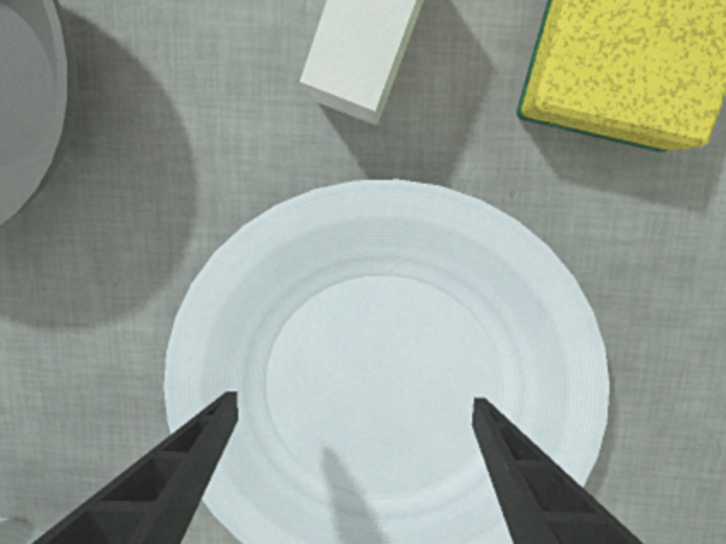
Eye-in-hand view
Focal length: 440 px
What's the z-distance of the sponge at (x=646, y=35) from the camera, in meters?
Approximately 0.133 meters.
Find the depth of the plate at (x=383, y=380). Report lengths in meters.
The plate at (x=383, y=380) sits about 0.181 meters away.
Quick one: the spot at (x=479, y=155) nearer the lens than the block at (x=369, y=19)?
no
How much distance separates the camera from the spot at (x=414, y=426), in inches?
Looks like 7.3 inches.
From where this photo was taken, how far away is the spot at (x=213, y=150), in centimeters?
Roughly 17.1 centimeters from the viewpoint.
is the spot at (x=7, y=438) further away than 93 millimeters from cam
yes
